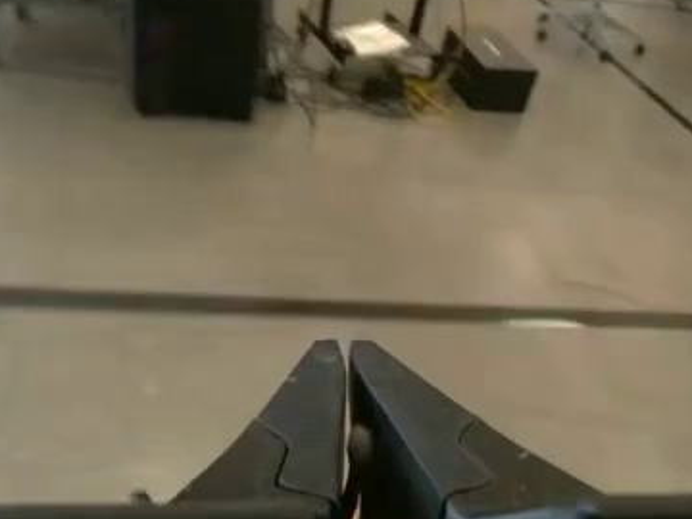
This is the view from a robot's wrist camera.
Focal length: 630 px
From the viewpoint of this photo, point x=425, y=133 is 2.67 m away.
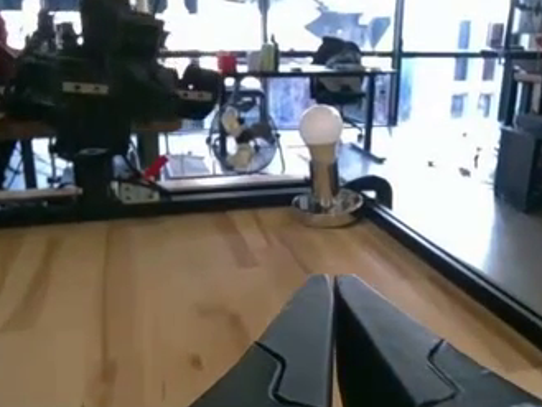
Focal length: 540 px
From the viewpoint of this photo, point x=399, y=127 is 4.85 m away.
